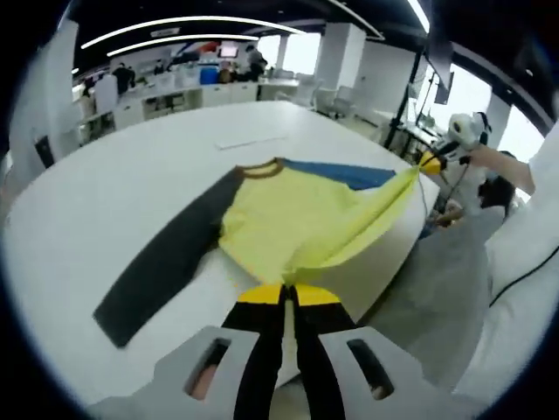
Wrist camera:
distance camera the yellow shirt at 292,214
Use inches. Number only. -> 14.6
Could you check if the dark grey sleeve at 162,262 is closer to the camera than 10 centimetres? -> Nope
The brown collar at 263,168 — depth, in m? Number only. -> 0.484
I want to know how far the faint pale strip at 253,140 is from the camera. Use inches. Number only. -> 24.3
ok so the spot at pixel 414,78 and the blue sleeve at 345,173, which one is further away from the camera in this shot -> spot at pixel 414,78
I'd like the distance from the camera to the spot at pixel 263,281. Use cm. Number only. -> 25.8
